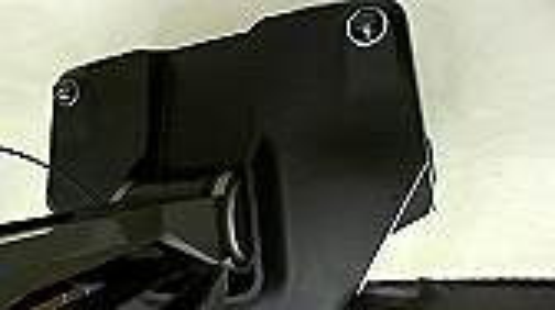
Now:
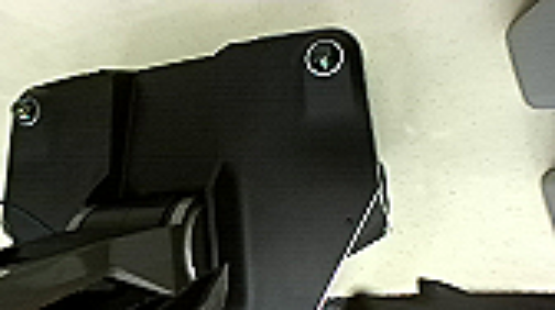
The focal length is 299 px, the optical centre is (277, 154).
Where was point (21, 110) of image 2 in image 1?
[61, 90]
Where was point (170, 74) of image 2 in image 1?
[203, 52]
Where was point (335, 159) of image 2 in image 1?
[378, 133]
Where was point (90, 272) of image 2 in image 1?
[142, 235]
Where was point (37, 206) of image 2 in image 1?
[80, 183]
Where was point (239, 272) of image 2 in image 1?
[279, 245]
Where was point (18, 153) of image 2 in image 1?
[60, 133]
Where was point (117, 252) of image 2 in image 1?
[166, 217]
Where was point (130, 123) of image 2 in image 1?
[165, 102]
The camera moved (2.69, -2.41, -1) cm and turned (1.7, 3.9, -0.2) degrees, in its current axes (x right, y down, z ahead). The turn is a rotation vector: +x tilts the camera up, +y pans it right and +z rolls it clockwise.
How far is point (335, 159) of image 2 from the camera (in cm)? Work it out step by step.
In image 1: (378, 133)
Lens distortion: small
Corrected for the turn = (378, 133) rotated by (-1.7, -3.9, 0.2) degrees = (356, 143)
Disparity in x = 356 - 335 = 21 px
Pixels from centre = 356 - 277 = 79 px
Depth = (focal length * move right - pixels from centre * move ahead) / disparity = (299 * 2.69 - 79 * (-1)) / 21 = (804.31 - (-79)) / 21 = 883.31 / 21 = 42.1 cm
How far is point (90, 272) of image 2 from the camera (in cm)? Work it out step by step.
In image 1: (142, 235)
Lens distortion: small
Corrected for the turn = (142, 235) rotated by (-1.7, -3.9, 0.2) degrees = (115, 247)
Disparity in x = 115 - 90 = 25 px
Pixels from centre = 115 - 277 = -162 px
Depth = (focal length * move right - pixels from centre * move ahead) / disparity = (299 * 2.69 - (-162) * (-1)) / 25 = (804.31 - 162) / 25 = 642.31 / 25 = 25.7 cm
